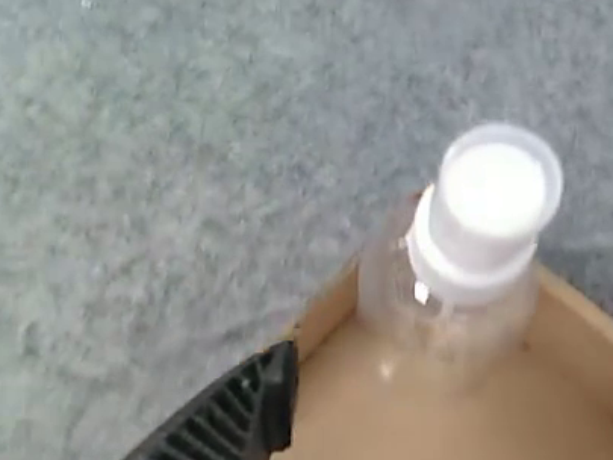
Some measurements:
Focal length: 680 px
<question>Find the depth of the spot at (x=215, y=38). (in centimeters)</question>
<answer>Roughly 36.1 cm</answer>
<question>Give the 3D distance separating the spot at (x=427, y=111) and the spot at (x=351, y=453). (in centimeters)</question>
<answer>Roughly 17.2 cm</answer>
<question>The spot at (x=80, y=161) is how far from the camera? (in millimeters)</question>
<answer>Roughly 326 mm</answer>
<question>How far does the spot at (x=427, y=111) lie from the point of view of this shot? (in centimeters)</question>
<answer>Roughly 34.2 cm</answer>
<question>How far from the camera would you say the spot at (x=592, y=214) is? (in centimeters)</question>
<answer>Roughly 32.0 cm</answer>
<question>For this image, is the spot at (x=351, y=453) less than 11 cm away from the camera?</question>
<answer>No</answer>
